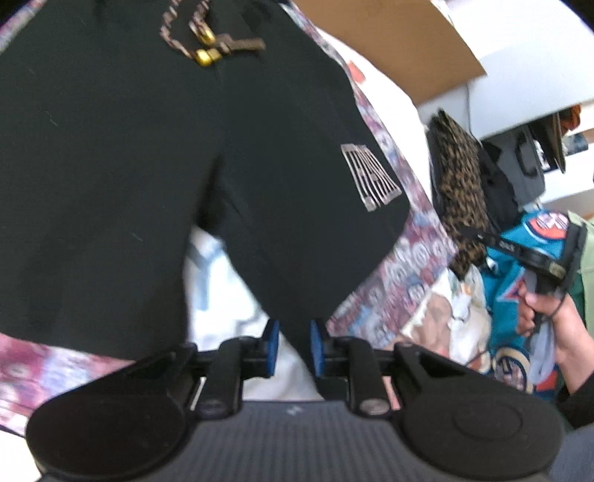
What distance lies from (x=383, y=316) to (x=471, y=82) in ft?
1.81

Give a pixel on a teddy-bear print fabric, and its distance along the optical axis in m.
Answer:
(401, 267), 0.309 m

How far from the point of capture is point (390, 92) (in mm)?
407

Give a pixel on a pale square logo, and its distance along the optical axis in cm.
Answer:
(371, 182), 30.0 cm

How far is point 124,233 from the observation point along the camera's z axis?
14.2 cm

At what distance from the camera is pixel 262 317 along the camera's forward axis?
19.8cm

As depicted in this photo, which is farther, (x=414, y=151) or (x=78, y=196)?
(x=414, y=151)

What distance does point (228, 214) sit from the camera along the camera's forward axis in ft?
0.59

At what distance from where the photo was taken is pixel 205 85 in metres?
0.18

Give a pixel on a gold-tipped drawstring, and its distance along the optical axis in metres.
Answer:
(204,58), 0.175 metres

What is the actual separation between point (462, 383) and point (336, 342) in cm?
5.5

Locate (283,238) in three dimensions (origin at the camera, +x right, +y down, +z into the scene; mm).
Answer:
(-7, -20, 201)

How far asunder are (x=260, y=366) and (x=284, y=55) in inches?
12.52

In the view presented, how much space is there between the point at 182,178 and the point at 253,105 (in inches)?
3.94

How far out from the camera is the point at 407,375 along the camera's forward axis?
0.08 m

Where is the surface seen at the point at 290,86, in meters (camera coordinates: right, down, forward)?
(-0.004, -0.187, 0.245)

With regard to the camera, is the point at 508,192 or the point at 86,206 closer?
the point at 86,206

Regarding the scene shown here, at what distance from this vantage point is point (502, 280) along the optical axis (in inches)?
21.93

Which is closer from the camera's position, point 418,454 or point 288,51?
point 418,454

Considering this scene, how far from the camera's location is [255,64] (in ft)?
0.71
